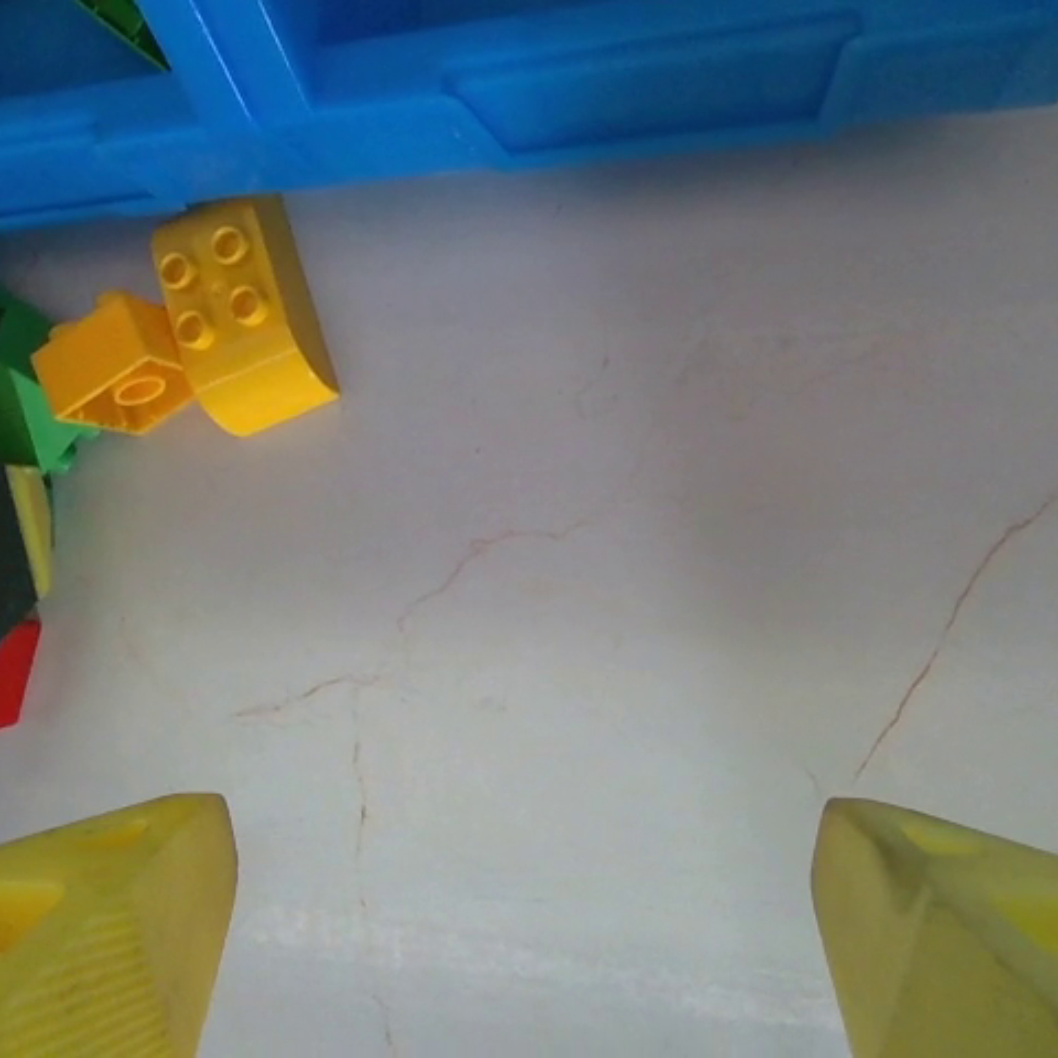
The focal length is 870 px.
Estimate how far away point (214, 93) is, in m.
0.168
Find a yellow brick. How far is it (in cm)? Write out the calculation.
Position in the image: (232, 276)
Endpoints: (209, 206), (275, 424)
Size in pixels = √((275 − 209)² + (424 − 206)²) = 228 px
Actual size ≈ 5.7 cm
Distance from the camera = focal length × actual size ÷ size in pixels = 870 × 5.7 ÷ 228 = 21.8 cm
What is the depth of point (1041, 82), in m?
0.155
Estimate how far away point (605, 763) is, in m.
0.208
